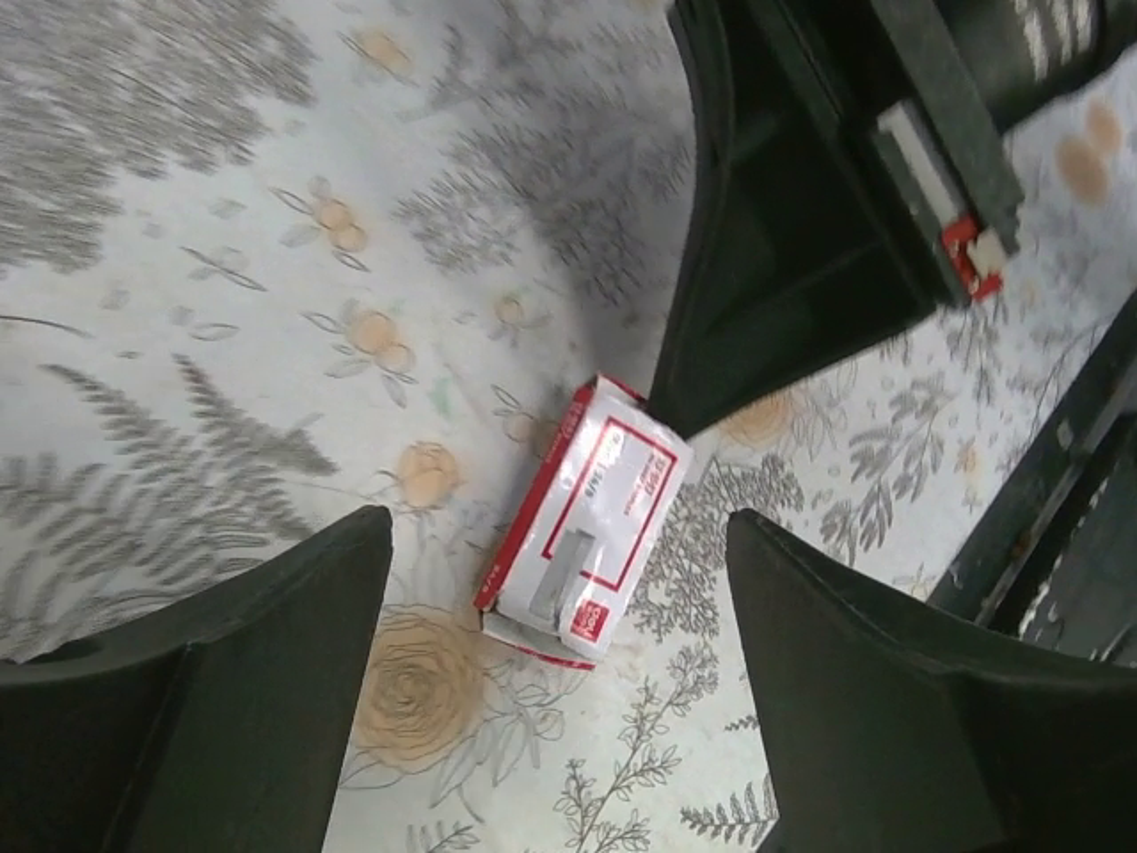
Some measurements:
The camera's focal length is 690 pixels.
Range to the staples at [587, 518], in cm? Roughly is fine. Number only. 19
I'd like to know the width of the staples at [587, 518]. I need it in cm. Roughly is fine. Number only. 4
What's the real length of the staples at [587, 518], longest dimension, in cm? Roughly is fine. Number only. 7
